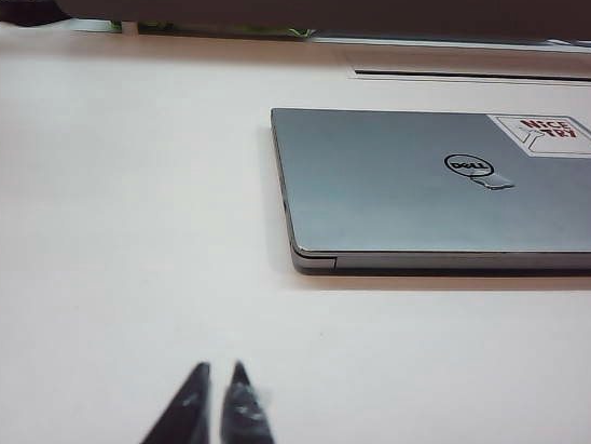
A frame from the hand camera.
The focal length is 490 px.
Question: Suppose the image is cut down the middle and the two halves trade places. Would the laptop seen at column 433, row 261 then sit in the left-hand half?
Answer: Yes

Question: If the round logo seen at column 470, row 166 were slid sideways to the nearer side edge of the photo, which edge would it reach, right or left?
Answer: Right

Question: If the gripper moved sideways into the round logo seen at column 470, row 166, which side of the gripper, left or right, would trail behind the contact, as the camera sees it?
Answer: Left

